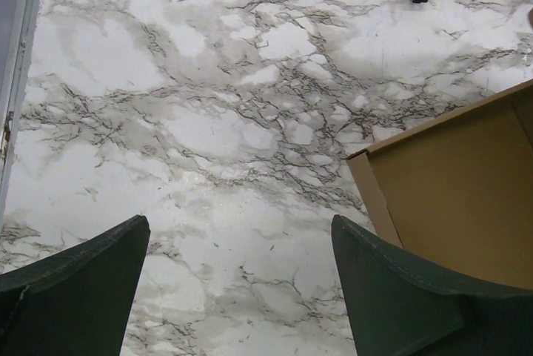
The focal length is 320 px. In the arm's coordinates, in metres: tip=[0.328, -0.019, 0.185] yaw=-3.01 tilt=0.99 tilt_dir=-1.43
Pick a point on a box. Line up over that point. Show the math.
Box: at (462, 179)
Going straight down, the gripper lands at: (246, 220)
Offset right in the image ≈ 0.215 m
Offset up in the image ≈ 0.040 m
Image right, in the arm's axes = (cos(yaw), sin(yaw)) = (cos(-3.01), sin(-3.01)) = (-0.991, -0.131)
Image up, in the arm's axes = (-sin(yaw), cos(yaw)) = (0.131, -0.991)
Move = offset right * image right + offset up * image up = 0.215 * (-0.991, -0.131) + 0.040 * (0.131, -0.991) = (-0.208, -0.068) m
New position = tip + move = (0.328, -0.019) + (-0.208, -0.068) = (0.120, -0.087) m
Distance to move = sqrt((-0.208)^2 + (-0.068)^2) = 0.219 m
Lined up before the move (within 0.02 m)? 0.219 >= 0.02, so no
